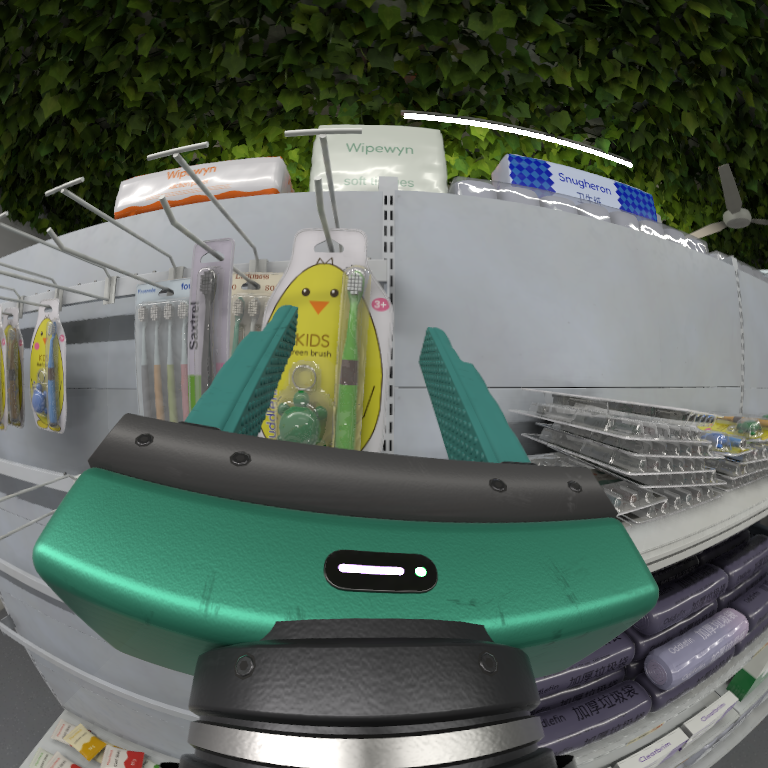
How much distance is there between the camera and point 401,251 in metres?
0.499

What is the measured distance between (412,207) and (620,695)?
77.9 centimetres

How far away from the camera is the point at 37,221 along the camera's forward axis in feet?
4.268

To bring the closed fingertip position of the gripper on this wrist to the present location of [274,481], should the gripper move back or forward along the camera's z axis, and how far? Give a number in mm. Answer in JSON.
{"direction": "back", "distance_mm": 139}

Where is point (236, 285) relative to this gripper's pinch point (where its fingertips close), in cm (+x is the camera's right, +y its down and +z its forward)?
(-16.9, -9.3, 19.4)

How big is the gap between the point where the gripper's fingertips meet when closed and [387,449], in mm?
331

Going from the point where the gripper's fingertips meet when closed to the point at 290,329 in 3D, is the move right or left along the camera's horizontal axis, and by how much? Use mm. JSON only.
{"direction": "left", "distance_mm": 35}

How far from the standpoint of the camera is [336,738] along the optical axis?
0.024m

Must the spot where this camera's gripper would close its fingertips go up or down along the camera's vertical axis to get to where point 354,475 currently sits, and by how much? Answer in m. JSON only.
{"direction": "down", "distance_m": 0.048}

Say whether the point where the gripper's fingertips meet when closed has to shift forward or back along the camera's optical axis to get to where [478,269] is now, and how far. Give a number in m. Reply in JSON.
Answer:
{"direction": "forward", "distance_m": 0.301}

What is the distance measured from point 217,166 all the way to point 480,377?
2.281 feet

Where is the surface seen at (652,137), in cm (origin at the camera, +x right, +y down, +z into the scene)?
(125.1, -114.9, 101.0)

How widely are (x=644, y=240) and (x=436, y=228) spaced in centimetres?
43.8

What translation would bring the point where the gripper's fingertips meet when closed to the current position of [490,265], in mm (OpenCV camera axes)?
(179, -154, 302)

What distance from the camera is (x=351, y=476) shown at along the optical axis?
72 mm

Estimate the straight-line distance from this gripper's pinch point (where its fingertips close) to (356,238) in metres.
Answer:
0.116

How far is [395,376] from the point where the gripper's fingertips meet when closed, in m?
0.303

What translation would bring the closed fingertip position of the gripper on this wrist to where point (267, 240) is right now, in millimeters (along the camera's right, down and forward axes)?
(-163, -189, 280)

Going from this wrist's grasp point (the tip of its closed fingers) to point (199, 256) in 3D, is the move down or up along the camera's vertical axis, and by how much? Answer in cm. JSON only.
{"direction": "up", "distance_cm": 8.9}

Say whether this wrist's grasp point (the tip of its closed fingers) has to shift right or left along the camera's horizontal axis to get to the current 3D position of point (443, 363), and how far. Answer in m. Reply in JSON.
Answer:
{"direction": "right", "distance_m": 0.042}
